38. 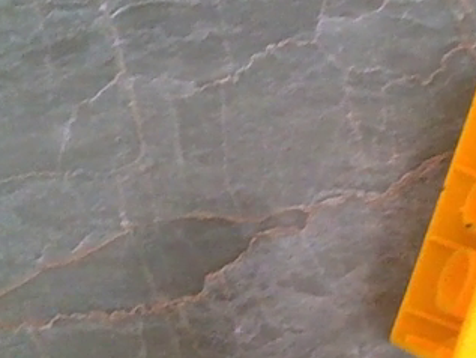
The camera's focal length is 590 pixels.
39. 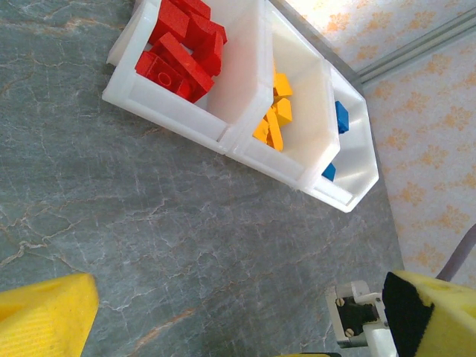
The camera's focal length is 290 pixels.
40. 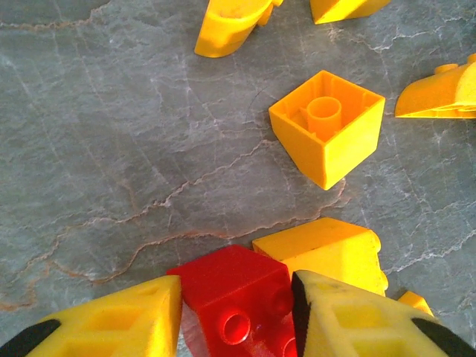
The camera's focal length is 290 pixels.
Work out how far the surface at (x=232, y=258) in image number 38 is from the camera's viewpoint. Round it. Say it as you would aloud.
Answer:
Twelve centimetres.
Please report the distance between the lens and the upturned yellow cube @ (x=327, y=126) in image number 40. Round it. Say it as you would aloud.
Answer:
Eleven centimetres.
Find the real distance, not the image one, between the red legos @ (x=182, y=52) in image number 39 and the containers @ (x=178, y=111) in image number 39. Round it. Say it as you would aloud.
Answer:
Seven centimetres.
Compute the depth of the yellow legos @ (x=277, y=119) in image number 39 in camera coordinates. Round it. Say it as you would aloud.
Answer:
Thirty-seven centimetres.
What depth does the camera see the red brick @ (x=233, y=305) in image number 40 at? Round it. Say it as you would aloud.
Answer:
Eight centimetres.
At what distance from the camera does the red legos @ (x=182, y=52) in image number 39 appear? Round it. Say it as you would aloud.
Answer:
Twenty-eight centimetres.
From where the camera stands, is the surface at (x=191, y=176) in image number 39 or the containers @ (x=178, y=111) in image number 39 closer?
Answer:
The containers @ (x=178, y=111) in image number 39.
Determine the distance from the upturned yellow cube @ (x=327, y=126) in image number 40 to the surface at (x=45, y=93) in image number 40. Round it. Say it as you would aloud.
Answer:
Eleven centimetres.
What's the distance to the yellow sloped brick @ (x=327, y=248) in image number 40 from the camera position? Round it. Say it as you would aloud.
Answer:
Ten centimetres.
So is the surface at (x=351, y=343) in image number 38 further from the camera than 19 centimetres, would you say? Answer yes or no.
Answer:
No.
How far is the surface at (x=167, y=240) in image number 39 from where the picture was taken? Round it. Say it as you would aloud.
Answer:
Twenty-five centimetres.
